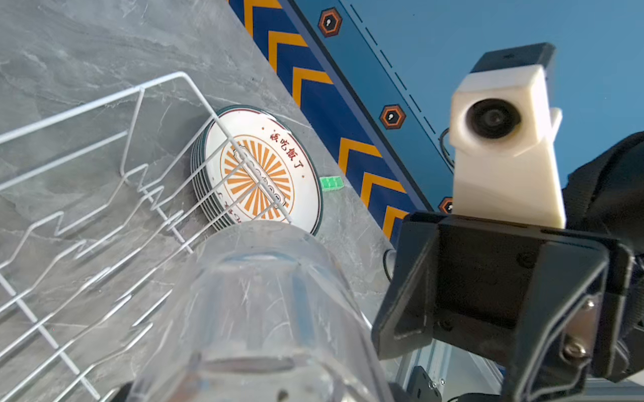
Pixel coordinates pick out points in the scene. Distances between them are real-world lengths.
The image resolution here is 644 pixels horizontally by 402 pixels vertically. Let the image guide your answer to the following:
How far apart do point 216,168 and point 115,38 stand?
21.0 centimetres

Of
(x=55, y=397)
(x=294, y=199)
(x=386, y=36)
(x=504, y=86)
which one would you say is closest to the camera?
(x=504, y=86)

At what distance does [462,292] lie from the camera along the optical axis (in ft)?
0.69

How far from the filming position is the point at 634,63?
0.53 m

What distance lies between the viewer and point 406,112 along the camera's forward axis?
653mm

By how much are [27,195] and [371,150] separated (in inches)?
22.63

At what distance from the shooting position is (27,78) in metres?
0.31

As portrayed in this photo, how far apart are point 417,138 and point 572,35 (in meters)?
0.23

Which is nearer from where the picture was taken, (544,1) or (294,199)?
(294,199)

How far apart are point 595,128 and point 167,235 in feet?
2.02

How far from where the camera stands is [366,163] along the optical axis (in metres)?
0.72

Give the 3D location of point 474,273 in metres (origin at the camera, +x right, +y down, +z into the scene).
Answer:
(0.081, 0.037, 0.203)

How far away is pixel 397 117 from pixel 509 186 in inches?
19.45

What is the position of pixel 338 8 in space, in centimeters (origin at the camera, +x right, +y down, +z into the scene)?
(2.2, -31.7, 62.2)

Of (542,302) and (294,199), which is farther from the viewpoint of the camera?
(294,199)

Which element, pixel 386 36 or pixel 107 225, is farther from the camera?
pixel 386 36

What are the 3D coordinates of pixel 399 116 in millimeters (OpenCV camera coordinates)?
(133, -144, 662)

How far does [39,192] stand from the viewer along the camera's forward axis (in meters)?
0.28

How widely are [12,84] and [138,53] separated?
162 millimetres

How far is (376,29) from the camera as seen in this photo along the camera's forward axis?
0.61 m

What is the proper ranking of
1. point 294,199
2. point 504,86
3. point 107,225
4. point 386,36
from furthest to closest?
1. point 386,36
2. point 294,199
3. point 107,225
4. point 504,86

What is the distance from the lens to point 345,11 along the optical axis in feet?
2.04

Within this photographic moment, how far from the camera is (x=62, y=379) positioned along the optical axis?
9.53 inches
